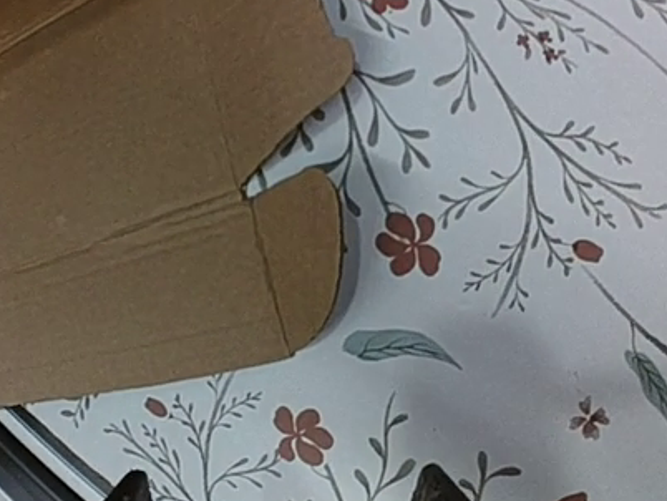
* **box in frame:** yes
